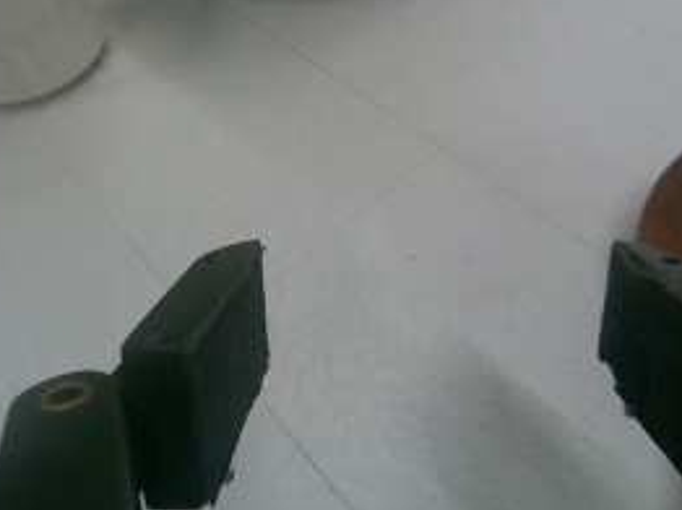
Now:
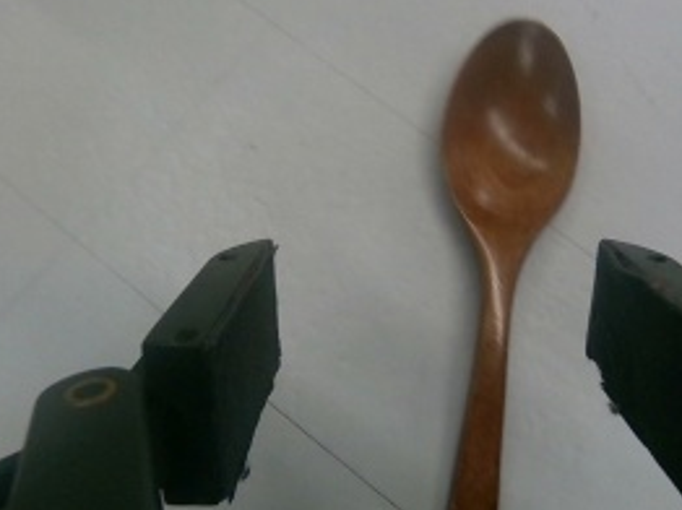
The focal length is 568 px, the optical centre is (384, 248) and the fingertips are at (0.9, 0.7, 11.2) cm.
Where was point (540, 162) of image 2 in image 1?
out of view
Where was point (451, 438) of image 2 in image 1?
out of view
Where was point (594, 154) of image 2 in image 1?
out of view
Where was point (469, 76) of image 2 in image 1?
[667, 192]
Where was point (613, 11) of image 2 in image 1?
out of view
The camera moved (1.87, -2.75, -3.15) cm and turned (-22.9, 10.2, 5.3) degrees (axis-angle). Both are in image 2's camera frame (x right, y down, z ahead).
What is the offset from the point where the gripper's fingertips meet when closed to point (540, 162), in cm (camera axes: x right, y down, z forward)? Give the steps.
Same point in image 1: out of view, so can't triangulate
Depth ≈ 17.0 cm
Right of the camera = (x - centre x) × depth / focal length = (540 - 384) × 17.0 / 568 = 4.7 cm
Down from the camera = (y - centre y) × depth / focal length = (162 - 248) × 17.0 / 568 = -2.6 cm
From the fingertips = (right, down, depth) - fingertips = (4.7, -2.6, 17.0) - (0.9, 0.7, 11.2) = (3.8, -3.3, 5.8) cm
Between the fingers? no
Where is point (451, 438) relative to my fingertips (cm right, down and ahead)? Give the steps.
Same point in image 1: out of view, so can't triangulate
Depth ≈ 16.6 cm
Right of the camera = (x - centre x) × depth / focal length = (451 - 384) × 16.6 / 568 = 2.0 cm
Down from the camera = (y - centre y) × depth / focal length = (438 - 248) × 16.6 / 568 = 5.6 cm
From the fingertips = (right, down, depth) - fingertips = (2.0, 5.6, 16.6) - (0.9, 0.7, 11.2) = (1.1, 4.9, 5.4) cm
Between the fingers? no
